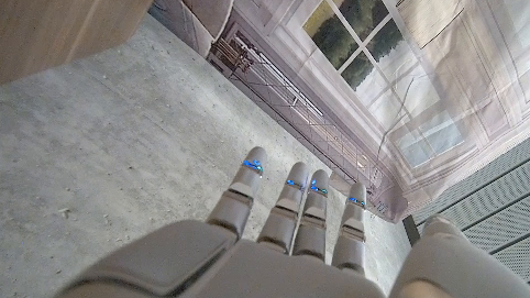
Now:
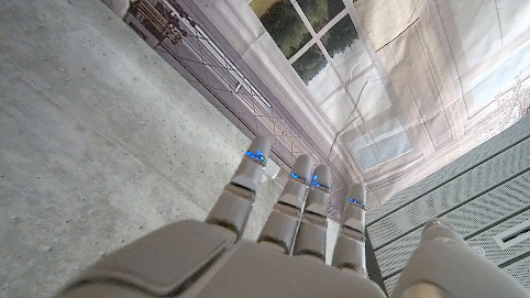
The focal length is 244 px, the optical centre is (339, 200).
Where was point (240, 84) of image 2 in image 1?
[296, 98]
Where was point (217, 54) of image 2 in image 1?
[277, 75]
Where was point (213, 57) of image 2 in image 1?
[274, 78]
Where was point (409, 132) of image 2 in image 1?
[460, 124]
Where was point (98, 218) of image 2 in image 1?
[200, 219]
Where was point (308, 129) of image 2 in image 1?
[357, 132]
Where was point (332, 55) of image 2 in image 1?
[378, 59]
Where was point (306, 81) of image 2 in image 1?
[354, 88]
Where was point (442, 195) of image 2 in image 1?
[501, 187]
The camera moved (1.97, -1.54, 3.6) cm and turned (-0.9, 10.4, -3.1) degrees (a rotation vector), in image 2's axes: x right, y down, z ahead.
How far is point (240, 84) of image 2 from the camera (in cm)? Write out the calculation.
Match in image 1: (296, 98)
Lens distortion: small, but non-square pixels can throw off triangulation
Depth ≈ 57.8 cm
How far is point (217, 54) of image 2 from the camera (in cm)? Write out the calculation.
Match in image 1: (277, 75)
Lens distortion: small, but non-square pixels can throw off triangulation
Depth ≈ 52.7 cm
